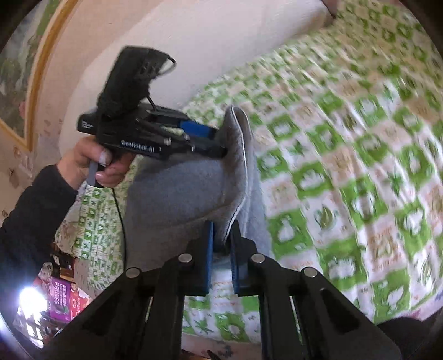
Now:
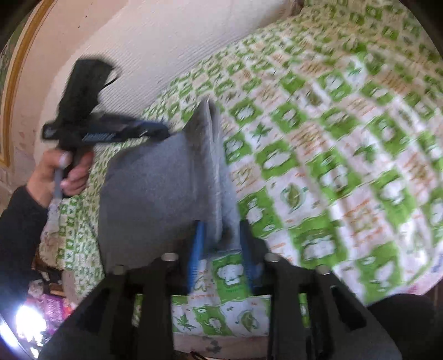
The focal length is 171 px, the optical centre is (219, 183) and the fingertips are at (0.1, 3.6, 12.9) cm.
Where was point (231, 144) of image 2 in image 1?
[268, 159]
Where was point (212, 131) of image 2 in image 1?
[244, 141]
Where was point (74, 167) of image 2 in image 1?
[112, 164]
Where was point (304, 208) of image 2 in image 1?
[334, 231]
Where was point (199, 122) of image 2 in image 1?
[232, 131]
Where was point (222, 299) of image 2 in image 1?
[245, 308]
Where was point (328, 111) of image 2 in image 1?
[363, 136]
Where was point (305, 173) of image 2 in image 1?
[338, 197]
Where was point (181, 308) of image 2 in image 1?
[202, 312]
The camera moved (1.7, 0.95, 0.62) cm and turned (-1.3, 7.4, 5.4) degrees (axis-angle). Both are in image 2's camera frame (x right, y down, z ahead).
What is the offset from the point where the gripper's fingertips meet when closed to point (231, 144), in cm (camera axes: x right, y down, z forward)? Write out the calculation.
Same point in image 1: (268, 159)
Lens distortion: too large to triangulate
Estimated depth ~ 21.3 cm
Right of the camera = (x - centre x) * depth / focal length = (231 - 219) * 21.3 / 171 = 1.5 cm
Down from the camera = (y - centre y) * depth / focal length = (144 - 183) * 21.3 / 171 = -4.9 cm
Offset = (right, down, depth) - fingertips = (1.5, -4.9, 21.3) - (0.1, 3.6, 12.9) = (1.4, -8.5, 8.4) cm
Between the fingers? no
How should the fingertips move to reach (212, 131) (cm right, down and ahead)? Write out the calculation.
Same point in image 1: (244, 141)
Lens distortion: small
With the camera's turn undone = (244, 141) rotated by (1.3, -7.4, -5.4) degrees = (218, 136)
Shift in x = 218 - 212 = 6 px, too small to triangulate
Estimated depth ~ 18.0 cm
Right of the camera = (x - centre x) * depth / focal length = (212 - 219) * 18.0 / 171 = -0.7 cm
Down from the camera = (y - centre y) * depth / focal length = (131 - 183) * 18.0 / 171 = -5.5 cm
Offset = (right, down, depth) - fingertips = (-0.7, -5.5, 18.0) - (0.1, 3.6, 12.9) = (-0.8, -9.1, 5.1) cm
Between the fingers? no
